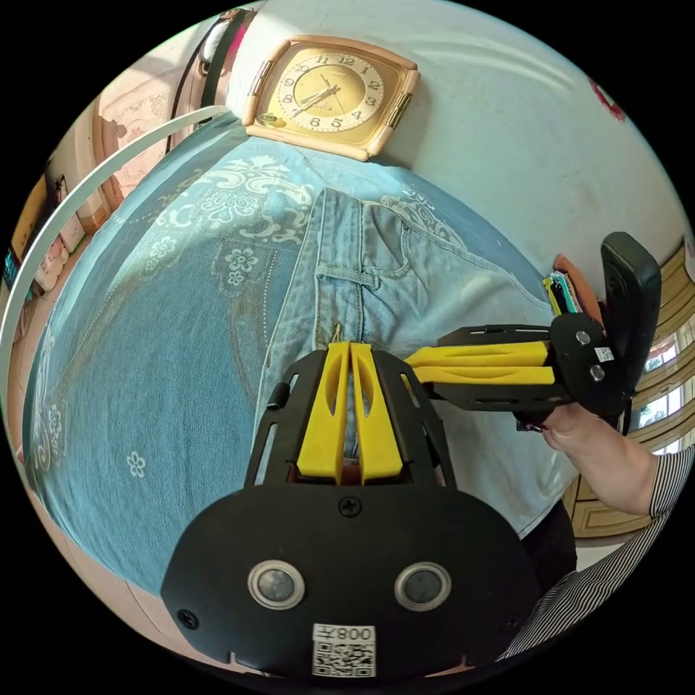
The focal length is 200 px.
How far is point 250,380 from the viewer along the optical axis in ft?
0.764

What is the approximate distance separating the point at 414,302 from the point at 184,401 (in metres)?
0.382

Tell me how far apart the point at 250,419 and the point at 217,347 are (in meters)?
0.102

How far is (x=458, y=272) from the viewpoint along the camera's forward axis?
49.2 cm

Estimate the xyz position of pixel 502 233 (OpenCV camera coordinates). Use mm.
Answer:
(877, -704, 866)

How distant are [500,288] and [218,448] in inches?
33.31

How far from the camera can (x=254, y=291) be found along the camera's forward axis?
0.895ft

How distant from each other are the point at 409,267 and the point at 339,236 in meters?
0.153

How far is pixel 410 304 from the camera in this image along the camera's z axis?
342 millimetres

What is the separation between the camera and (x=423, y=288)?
381mm

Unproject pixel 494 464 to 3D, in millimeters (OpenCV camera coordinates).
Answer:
(288, 223, 316)

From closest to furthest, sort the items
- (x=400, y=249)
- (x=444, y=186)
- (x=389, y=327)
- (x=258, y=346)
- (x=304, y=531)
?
(x=304, y=531) < (x=258, y=346) < (x=389, y=327) < (x=400, y=249) < (x=444, y=186)

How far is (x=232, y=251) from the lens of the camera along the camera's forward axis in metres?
0.278

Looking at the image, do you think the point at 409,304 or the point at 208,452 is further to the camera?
the point at 409,304

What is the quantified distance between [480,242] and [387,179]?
43.8cm

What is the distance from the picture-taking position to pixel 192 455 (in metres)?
0.176

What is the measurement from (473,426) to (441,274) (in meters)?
0.354

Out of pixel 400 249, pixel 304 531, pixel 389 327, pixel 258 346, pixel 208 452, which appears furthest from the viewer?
pixel 400 249

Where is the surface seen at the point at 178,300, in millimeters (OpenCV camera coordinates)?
(-251, -78, 224)

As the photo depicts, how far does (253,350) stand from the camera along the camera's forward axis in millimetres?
247

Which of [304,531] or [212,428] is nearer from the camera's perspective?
[304,531]

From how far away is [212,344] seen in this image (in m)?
0.228

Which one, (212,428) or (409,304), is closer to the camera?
(212,428)
